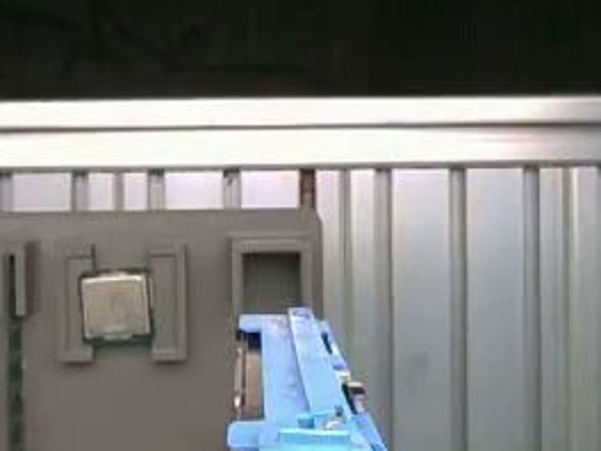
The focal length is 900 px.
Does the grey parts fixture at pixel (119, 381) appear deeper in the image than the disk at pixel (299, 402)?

yes

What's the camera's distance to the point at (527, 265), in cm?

About 49 cm from the camera.

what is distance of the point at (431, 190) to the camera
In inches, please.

I'd say 19 in.

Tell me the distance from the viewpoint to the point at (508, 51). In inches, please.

Estimated at 52 in.

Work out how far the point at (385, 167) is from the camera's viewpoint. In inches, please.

It's 19 in away.

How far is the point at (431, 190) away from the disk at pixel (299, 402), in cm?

Around 32 cm.

